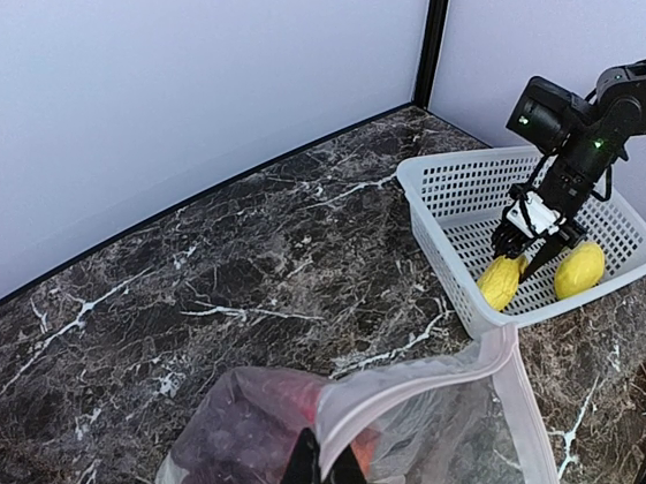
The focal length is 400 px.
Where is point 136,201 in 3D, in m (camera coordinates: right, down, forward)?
(-0.280, -0.060, 0.546)

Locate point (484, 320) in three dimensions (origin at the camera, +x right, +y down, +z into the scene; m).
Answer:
(0.155, 0.076, 0.353)

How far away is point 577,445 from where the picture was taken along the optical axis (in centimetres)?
34.1

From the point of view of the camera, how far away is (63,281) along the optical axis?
0.463 m

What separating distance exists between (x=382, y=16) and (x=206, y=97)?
0.381 m

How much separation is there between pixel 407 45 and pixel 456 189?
40.2 cm

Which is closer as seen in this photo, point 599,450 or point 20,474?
point 20,474

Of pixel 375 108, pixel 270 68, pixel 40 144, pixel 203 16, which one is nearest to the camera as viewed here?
pixel 40 144

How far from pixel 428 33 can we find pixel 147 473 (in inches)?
35.94

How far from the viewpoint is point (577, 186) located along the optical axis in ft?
1.195

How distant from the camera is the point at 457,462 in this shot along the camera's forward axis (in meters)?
0.336

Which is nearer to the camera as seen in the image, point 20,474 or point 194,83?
point 20,474

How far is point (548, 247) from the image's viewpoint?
0.399 m

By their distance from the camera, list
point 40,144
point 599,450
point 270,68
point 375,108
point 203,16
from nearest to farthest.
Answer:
point 599,450
point 40,144
point 203,16
point 270,68
point 375,108

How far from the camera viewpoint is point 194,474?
1.013 ft

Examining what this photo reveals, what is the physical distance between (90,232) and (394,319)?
444 millimetres

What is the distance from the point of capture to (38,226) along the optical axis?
446mm

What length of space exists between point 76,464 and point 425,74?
94.6 centimetres

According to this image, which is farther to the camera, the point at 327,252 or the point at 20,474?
the point at 327,252

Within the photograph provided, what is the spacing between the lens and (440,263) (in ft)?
1.508

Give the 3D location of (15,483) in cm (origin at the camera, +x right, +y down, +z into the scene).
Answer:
(-32.6, 26.2, 27.7)

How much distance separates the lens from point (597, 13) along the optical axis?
491 millimetres
